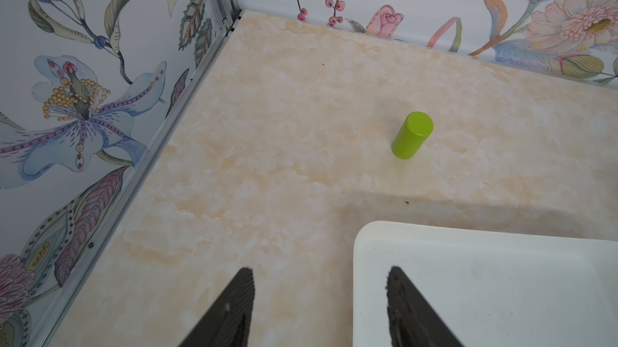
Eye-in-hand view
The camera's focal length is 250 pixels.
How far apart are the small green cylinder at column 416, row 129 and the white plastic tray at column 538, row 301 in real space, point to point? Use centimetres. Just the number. 19.8
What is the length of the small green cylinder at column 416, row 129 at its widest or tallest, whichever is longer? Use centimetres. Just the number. 5.8
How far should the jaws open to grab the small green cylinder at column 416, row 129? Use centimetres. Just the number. 2.9
